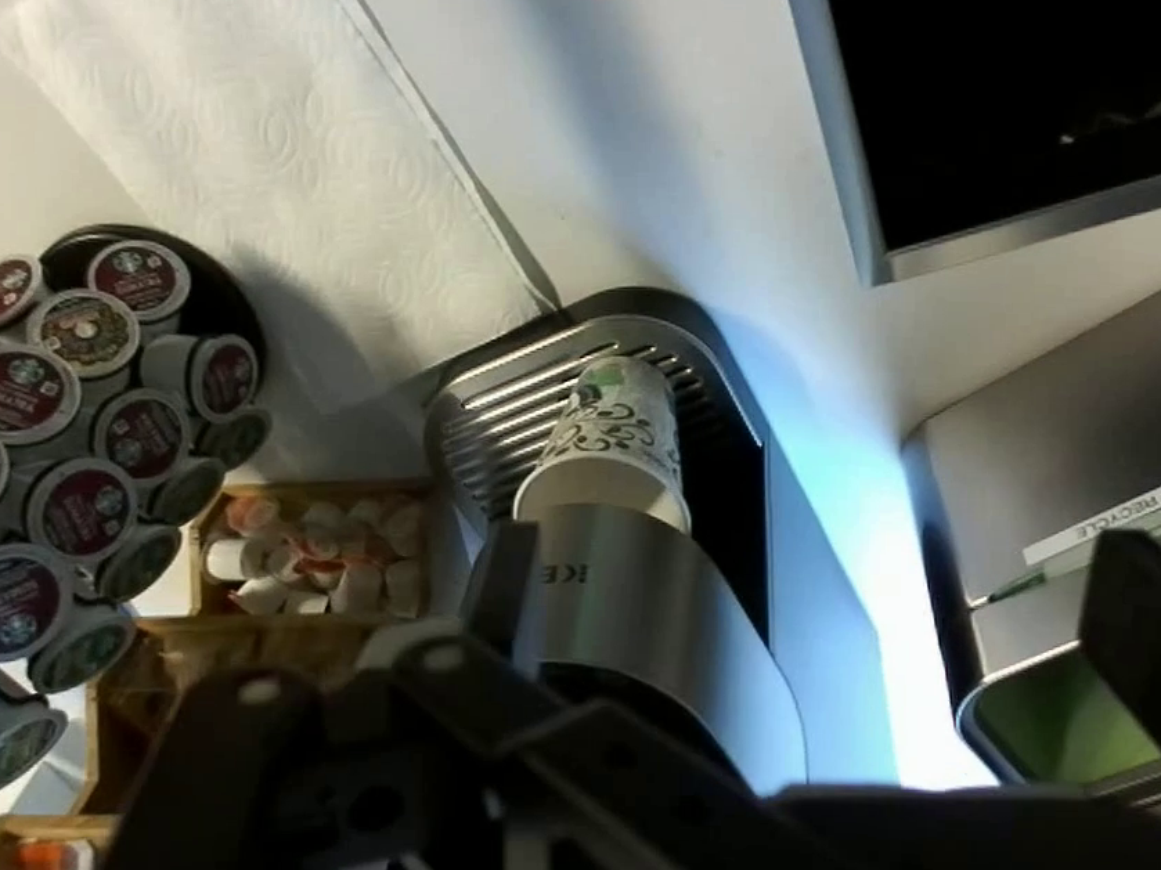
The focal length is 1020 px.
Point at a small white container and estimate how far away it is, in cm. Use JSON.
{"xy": [204, 371], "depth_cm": 55.1}
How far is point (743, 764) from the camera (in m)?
0.394
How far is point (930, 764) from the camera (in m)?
0.827
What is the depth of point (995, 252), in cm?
54.6
